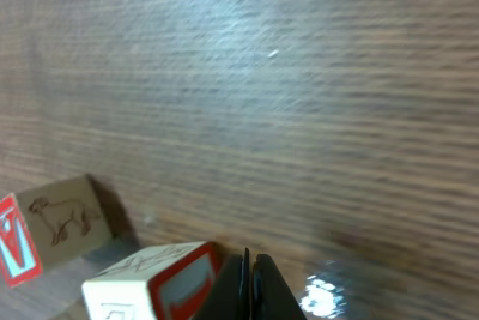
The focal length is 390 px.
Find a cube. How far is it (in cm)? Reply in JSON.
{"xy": [44, 224], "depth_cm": 13.4}
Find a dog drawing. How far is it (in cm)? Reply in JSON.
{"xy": [66, 212], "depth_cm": 14.1}
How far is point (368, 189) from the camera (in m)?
0.097
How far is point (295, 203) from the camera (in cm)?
10.9
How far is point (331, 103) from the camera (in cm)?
9.9
